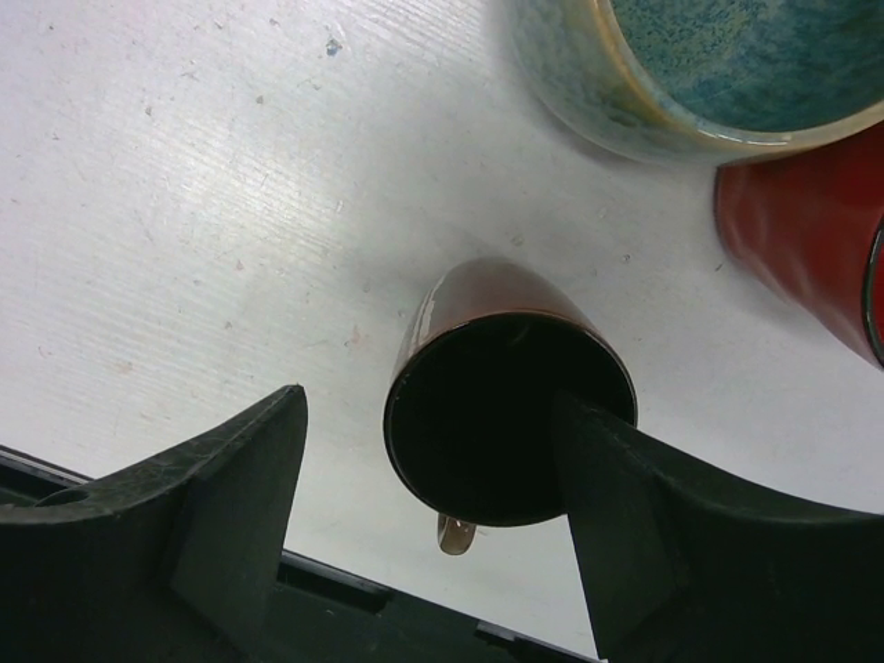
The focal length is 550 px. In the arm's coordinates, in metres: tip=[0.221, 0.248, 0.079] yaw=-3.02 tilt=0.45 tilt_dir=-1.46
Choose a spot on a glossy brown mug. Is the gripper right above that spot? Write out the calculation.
Glossy brown mug: pixel (495, 341)
Going straight down, the gripper lands at: (430, 300)
Error right in the picture ≈ 0.025 m
Error up in the picture ≈ -0.014 m
Picture right, in the arm's axes = (cos(yaw), sin(yaw)) = (cos(-3.02), sin(-3.02)) = (-0.993, -0.121)
Picture up, in the arm's axes = (-sin(yaw), cos(yaw)) = (0.121, -0.993)
Move = error right × picture right + error up × picture up = 0.025 × (-0.993, -0.121) + (-0.014) × (0.121, -0.993) = (-0.027, 0.011) m
New position = tip + move = (0.221, 0.248) + (-0.027, 0.011) = (0.194, 0.259) m
Length of the move = √((-0.027)² + 0.011²) = 0.029 m
Lined up (within 0.02 m)? 0.029 ≥ 0.02, so no
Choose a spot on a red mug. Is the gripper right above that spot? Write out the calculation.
Red mug: pixel (799, 217)
Going straight down, the gripper lands at: (430, 300)
Error right in the picture ≈ 0.101 m
Error up in the picture ≈ 0.047 m
Picture right, in the arm's axes = (cos(yaw), sin(yaw)) = (cos(-3.02), sin(-3.02)) = (-0.993, -0.121)
Picture up, in the arm's axes = (-sin(yaw), cos(yaw)) = (0.121, -0.993)
Move = error right × picture right + error up × picture up = 0.101 × (-0.993, -0.121) + 0.047 × (0.121, -0.993) = (-0.095, -0.059) m
New position = tip + move = (0.221, 0.248) + (-0.095, -0.059) = (0.126, 0.189) m
Length of the move = √((-0.095)² + (-0.059)²) = 0.112 m
Lined up (within 0.02 m)? 0.112 ≥ 0.02, so no
